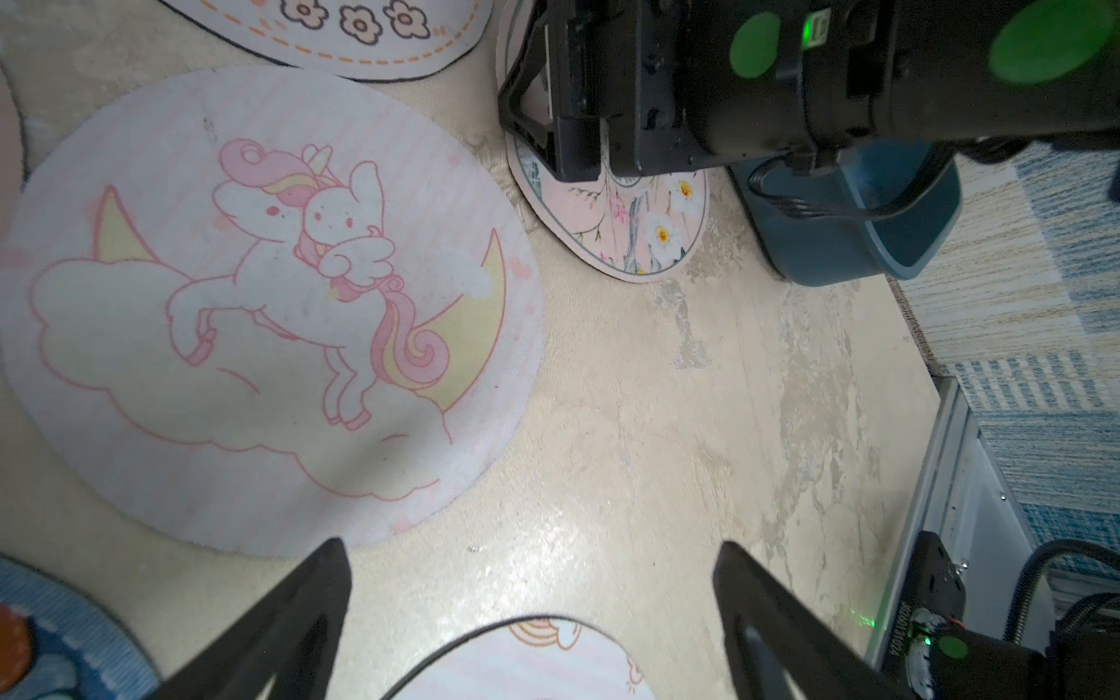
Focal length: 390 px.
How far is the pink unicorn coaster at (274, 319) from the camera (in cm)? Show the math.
Real size ≈ 16.8 cm
Edges: (271, 67), (271, 554)
Size in pixels = 554 - 67 = 487 px
Distance from the camera = focal length · real size / size in pixels = 390 · 16.8 / 487 = 13.5 cm
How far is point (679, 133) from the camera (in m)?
0.15
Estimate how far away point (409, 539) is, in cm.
14.9
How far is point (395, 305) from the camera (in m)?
0.16
